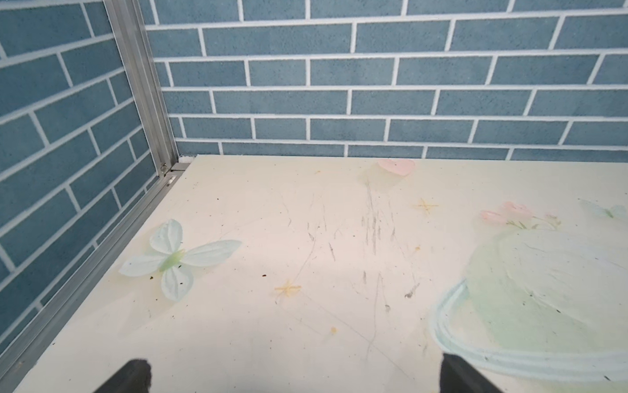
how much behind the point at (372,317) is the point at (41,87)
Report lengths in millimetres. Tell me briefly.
45 millimetres, approximately.
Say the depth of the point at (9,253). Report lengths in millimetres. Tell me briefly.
Estimated at 271 millimetres.
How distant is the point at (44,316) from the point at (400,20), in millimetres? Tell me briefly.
Around 525 millimetres.
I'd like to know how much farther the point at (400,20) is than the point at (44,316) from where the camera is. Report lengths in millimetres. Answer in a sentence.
My estimate is 104 millimetres.
